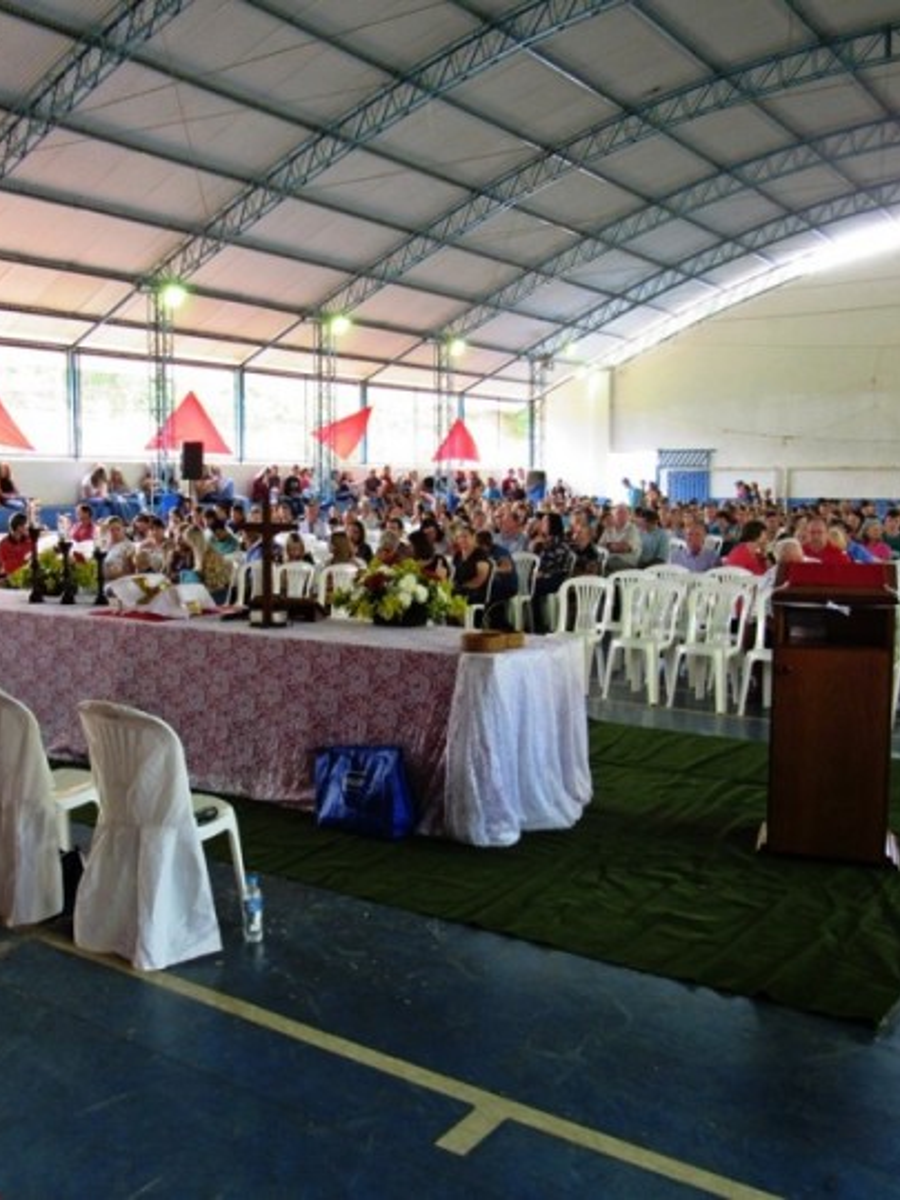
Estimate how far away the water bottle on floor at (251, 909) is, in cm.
365.6
